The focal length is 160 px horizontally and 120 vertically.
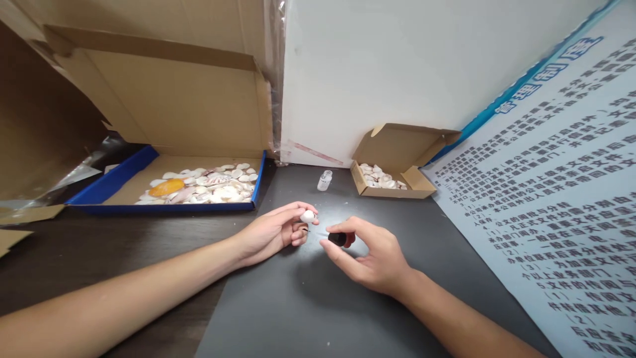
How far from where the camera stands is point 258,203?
31.5 centimetres

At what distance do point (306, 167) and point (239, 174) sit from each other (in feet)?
0.560

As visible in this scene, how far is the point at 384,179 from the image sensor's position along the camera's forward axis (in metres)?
0.393

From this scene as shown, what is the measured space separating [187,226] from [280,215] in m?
0.171

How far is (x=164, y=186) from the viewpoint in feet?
0.957

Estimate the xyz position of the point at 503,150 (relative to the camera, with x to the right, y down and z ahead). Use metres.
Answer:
(0.340, -0.062, 0.279)

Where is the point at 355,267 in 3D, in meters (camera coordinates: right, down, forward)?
(0.044, 0.125, 0.163)

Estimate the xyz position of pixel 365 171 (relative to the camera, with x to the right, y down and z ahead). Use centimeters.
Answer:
(13.0, -1.9, 39.2)

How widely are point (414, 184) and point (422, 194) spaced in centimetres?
4.7

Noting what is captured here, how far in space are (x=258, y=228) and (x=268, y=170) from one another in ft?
0.750

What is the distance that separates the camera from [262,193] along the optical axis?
0.336m

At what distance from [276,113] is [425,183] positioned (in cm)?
40.9

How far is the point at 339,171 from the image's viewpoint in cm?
43.9

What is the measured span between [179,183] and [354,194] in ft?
1.199

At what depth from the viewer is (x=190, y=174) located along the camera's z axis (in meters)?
0.338

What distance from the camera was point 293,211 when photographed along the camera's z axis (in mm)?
228

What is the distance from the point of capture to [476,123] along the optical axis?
328 millimetres

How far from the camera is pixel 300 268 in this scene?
0.747ft
